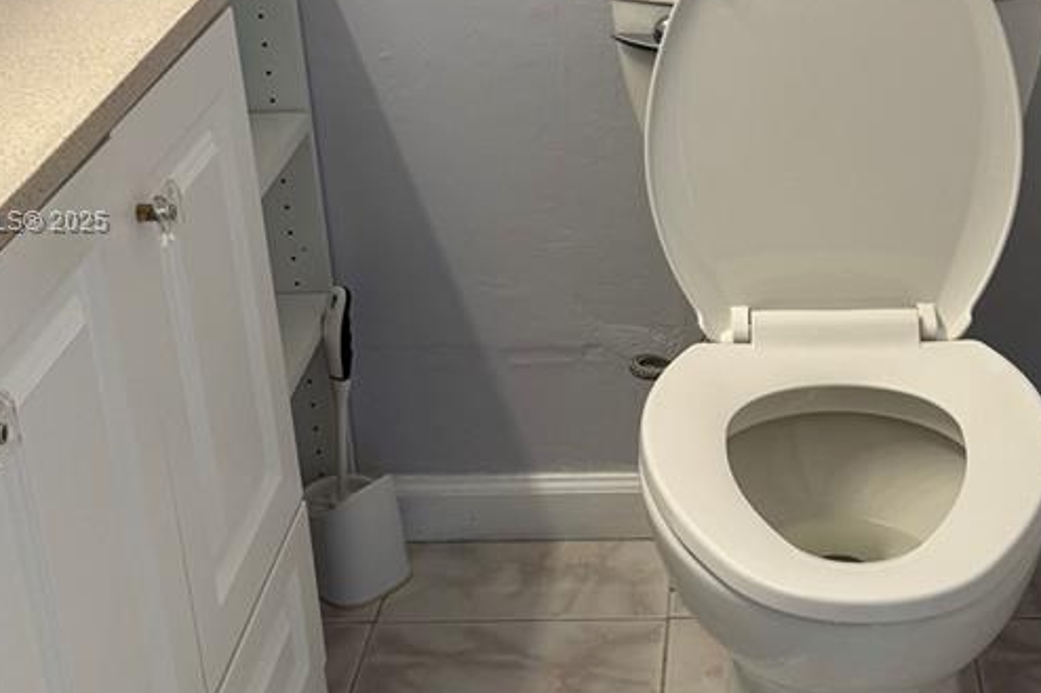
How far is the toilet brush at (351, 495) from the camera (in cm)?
206.2
